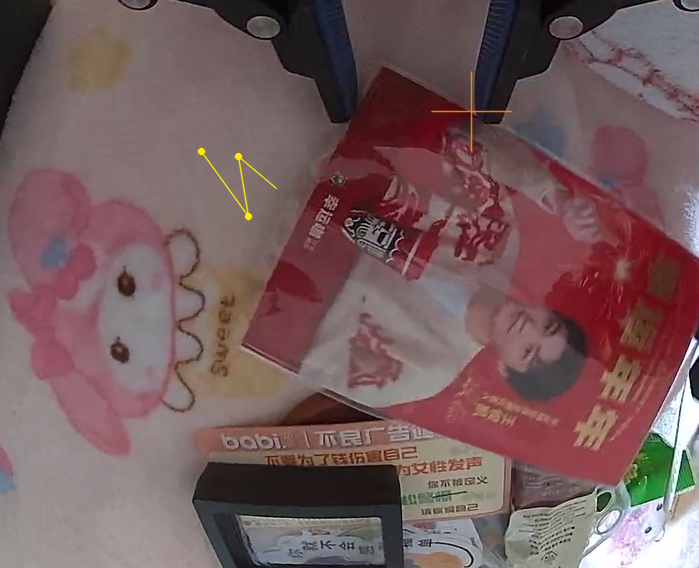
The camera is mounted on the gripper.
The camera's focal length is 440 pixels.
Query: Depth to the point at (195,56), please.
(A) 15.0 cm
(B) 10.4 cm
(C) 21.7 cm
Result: (B)
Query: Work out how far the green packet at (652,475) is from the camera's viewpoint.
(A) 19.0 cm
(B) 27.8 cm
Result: (A)
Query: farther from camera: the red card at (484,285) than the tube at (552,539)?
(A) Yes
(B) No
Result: (B)
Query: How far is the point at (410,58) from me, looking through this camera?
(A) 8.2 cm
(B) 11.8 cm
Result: (B)
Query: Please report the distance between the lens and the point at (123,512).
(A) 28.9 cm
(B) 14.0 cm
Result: (B)
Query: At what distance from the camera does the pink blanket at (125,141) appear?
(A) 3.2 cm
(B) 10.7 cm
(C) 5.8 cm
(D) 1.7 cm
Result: (B)
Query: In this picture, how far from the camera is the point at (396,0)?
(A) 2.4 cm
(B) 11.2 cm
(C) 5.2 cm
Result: (B)
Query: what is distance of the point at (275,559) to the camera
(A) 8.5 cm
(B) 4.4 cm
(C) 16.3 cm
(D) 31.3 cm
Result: (C)
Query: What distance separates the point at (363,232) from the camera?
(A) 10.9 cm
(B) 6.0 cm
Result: (A)
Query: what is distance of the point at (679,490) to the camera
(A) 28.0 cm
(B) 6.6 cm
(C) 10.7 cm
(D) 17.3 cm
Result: (D)
